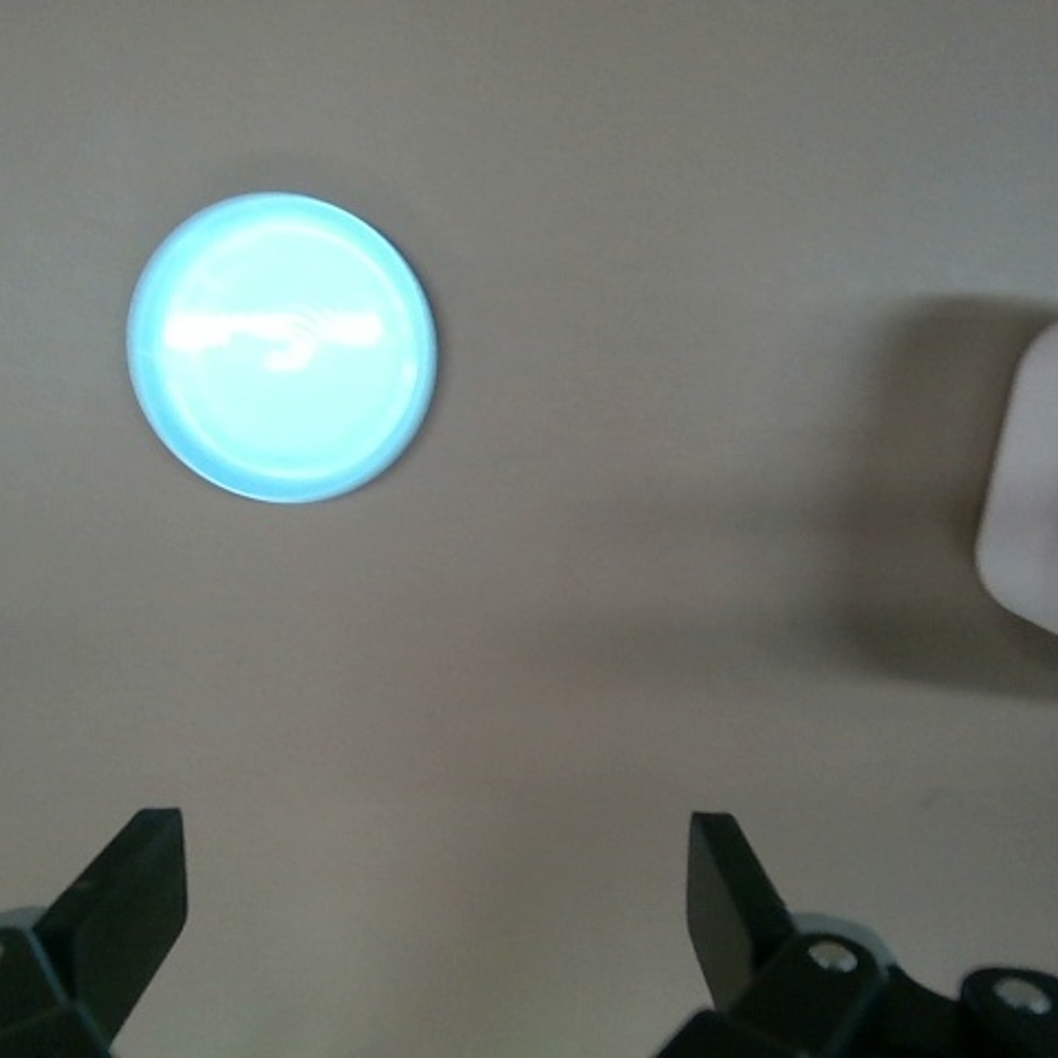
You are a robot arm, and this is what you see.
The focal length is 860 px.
I need the width of the blue plate. (in inches) Tell me briefly.
The true width of the blue plate is 7.5 inches.
